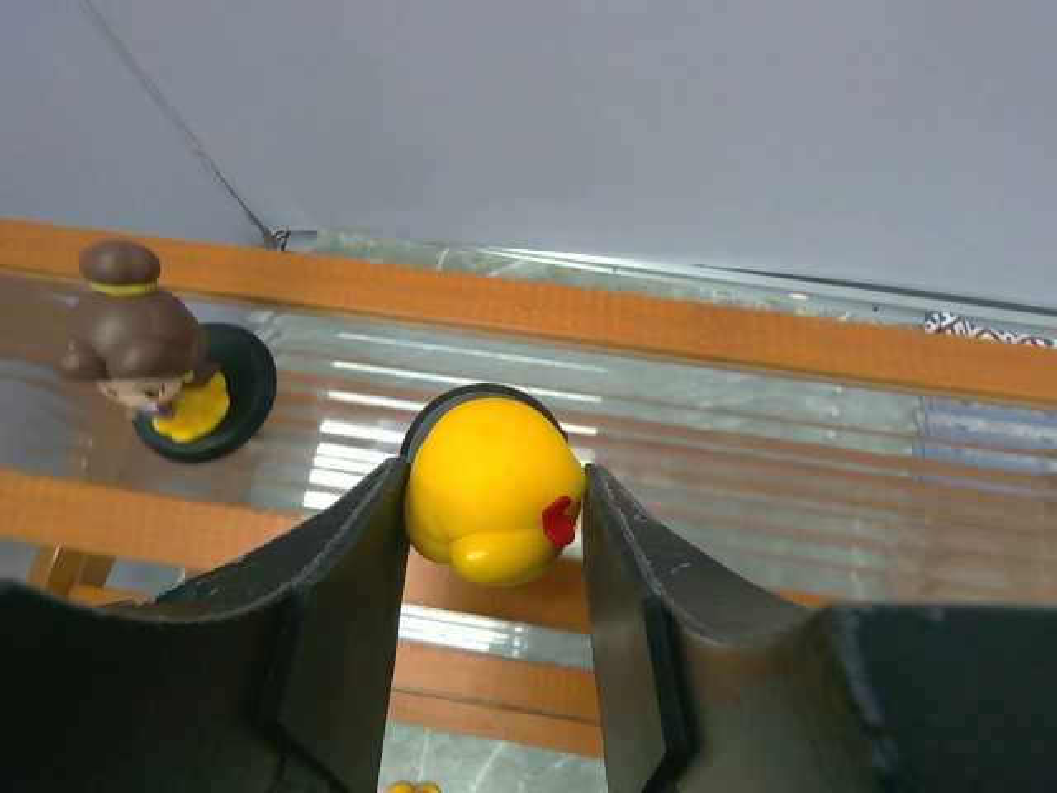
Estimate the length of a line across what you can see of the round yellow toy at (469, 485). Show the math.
Real size ≈ 3.6 cm
Opposite edges: (407, 489), (585, 480)
Apparent size = √((585 − 407)² + (489 − 480)²) = 178 px
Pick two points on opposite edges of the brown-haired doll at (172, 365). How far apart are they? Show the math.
Real size ≈ 5.2 cm
Opposite edges: (86, 295), (228, 411)
Apparent size = √((228 − 86)² + (411 − 295)²) = 183 px
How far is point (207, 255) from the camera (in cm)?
21.8
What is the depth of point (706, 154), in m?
0.414
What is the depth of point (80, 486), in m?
0.193
